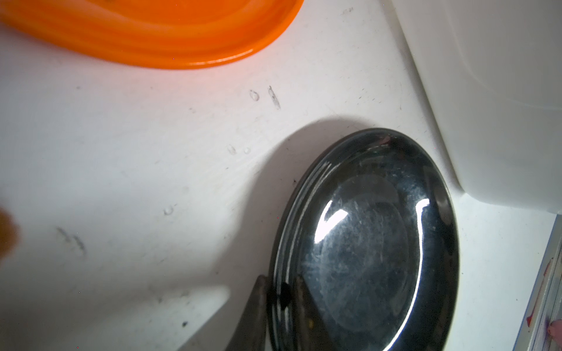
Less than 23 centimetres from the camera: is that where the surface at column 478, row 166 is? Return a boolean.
True

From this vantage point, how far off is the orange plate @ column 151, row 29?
Roughly 7.2 centimetres from the viewpoint.

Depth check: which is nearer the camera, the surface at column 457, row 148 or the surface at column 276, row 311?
The nearer one is the surface at column 276, row 311.

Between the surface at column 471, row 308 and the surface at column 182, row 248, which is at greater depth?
The surface at column 471, row 308 lies farther out.

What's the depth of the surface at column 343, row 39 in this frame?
Looks like 12.5 centimetres.

